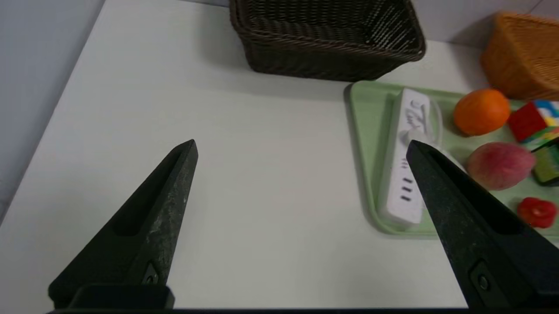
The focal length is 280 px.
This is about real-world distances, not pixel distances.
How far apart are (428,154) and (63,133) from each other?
1.374 feet

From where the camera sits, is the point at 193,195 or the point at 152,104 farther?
the point at 152,104

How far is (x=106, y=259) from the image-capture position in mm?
68

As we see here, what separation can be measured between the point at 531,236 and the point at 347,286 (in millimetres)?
292

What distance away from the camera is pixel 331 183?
0.397m

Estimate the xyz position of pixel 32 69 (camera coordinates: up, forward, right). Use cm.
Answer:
(10.5, 34.5, -30.3)

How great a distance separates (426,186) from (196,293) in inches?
10.89

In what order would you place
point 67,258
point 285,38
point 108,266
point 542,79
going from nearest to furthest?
point 108,266, point 67,258, point 285,38, point 542,79

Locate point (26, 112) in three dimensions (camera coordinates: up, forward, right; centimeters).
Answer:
(5.3, 34.2, -30.7)

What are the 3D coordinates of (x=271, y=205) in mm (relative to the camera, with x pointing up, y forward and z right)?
(-66, 366, -7)

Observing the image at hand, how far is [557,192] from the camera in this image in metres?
0.457

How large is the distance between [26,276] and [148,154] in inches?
6.80

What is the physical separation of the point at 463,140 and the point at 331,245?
0.313 meters

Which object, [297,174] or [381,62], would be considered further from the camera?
[381,62]

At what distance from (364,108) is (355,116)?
1.53 inches

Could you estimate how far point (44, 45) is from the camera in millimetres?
365

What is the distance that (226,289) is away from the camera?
1.015 ft

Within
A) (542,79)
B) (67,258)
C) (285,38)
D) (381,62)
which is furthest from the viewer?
(542,79)

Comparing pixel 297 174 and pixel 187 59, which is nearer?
pixel 297 174

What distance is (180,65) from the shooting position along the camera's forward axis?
1.479ft

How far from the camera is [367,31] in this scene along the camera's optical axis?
547 millimetres

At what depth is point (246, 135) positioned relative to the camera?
1.345ft

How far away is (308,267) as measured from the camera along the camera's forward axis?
1.105 feet
